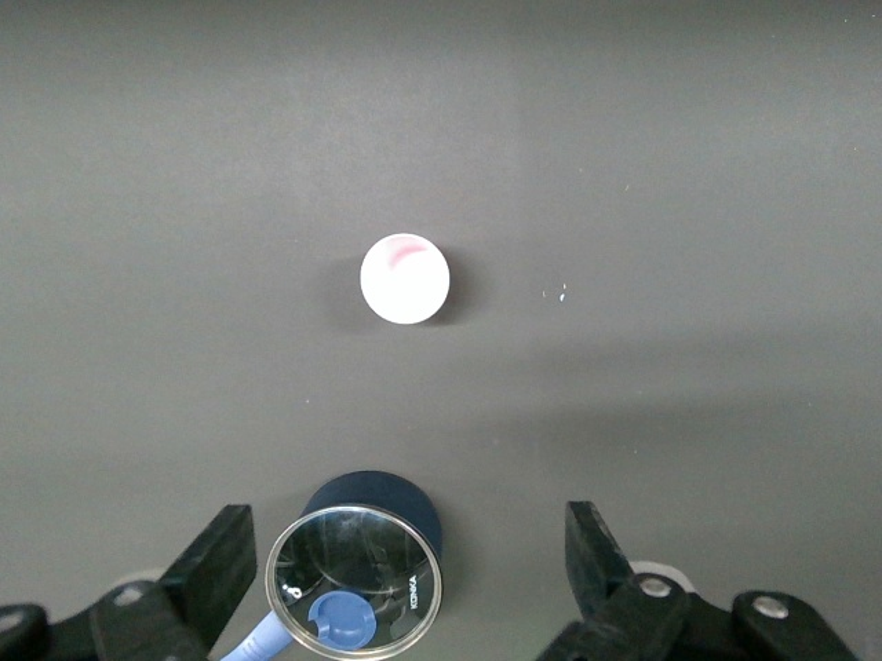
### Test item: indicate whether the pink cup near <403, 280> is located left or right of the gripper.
Going by the photo, left.

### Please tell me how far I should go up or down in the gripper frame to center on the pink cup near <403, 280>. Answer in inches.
The up/down move of the end effector in its own frame that lines it up with the pink cup near <403, 280> is 3.3 in up.

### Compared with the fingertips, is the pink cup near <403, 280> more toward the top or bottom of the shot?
The pink cup near <403, 280> is closer to the top edge than the fingertips.

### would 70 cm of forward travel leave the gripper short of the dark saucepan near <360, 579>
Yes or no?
no

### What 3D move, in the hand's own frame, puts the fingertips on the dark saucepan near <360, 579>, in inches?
Go 3.0 in to the left, 8.4 in down and 13.8 in forward.

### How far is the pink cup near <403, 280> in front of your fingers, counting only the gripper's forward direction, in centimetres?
It's 35.7 cm.

